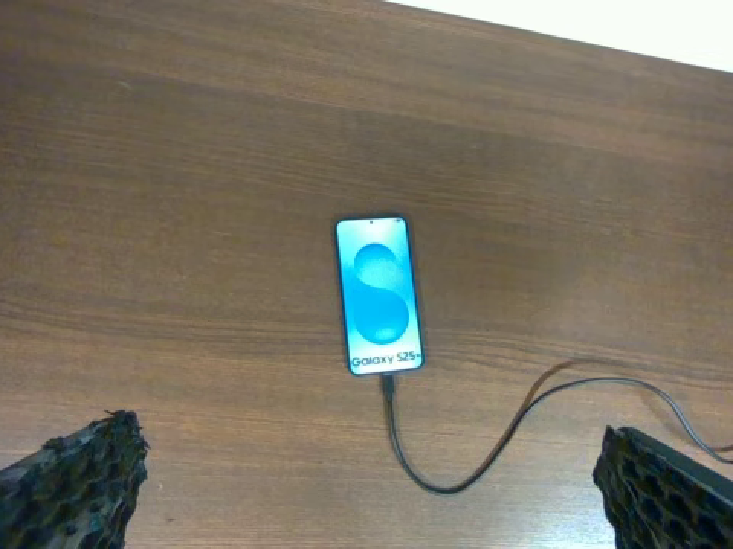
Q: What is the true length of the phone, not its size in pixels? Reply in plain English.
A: Probably 15.7 centimetres.
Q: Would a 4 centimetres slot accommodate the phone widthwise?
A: no
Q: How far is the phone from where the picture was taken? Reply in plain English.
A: It's 50.1 centimetres away.
